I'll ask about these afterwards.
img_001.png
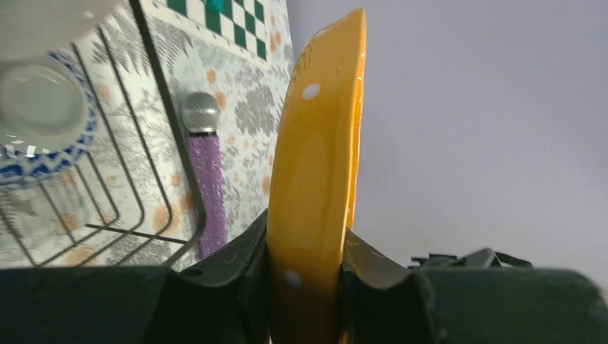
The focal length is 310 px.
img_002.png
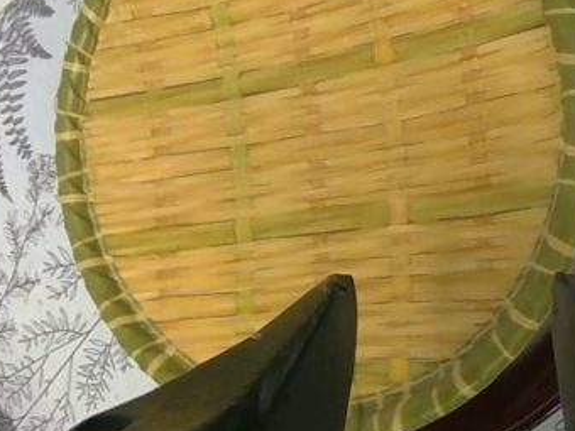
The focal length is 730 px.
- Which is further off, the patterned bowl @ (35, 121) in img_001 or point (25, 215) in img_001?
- Point (25, 215) in img_001.
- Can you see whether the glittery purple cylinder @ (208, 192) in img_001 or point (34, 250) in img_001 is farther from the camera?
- The glittery purple cylinder @ (208, 192) in img_001.
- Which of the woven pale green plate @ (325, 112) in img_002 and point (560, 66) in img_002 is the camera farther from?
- The woven pale green plate @ (325, 112) in img_002.
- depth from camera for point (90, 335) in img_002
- ~0.339 metres.
